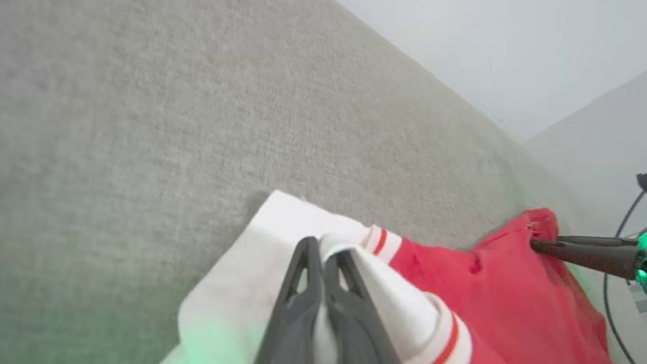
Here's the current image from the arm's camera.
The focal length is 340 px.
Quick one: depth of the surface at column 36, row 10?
13.1 centimeters
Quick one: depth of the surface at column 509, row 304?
23.0 centimeters
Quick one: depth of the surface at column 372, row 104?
24.4 centimeters
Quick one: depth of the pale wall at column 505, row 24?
50.9 centimeters
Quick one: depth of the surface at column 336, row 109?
21.5 centimeters
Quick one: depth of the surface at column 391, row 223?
19.3 centimeters
